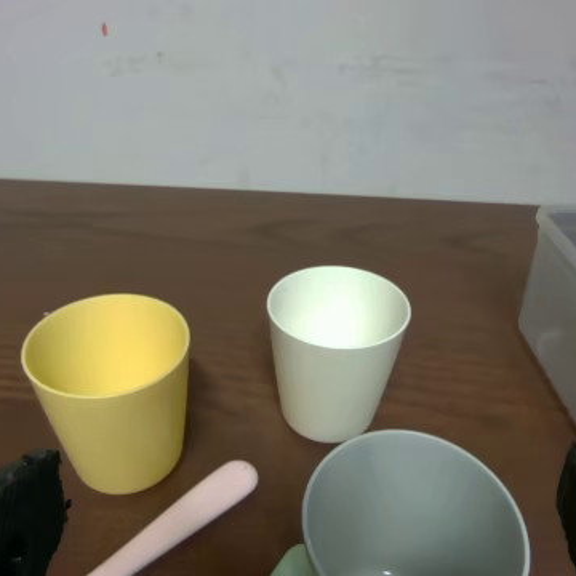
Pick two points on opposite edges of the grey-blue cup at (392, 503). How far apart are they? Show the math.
Real size ≈ 7.3 cm
Endpoints: (304, 503), (514, 503)
Size in pixels = 514 - 304 = 210 px
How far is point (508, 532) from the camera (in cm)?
17.6
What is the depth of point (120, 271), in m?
0.450
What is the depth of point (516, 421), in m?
0.329
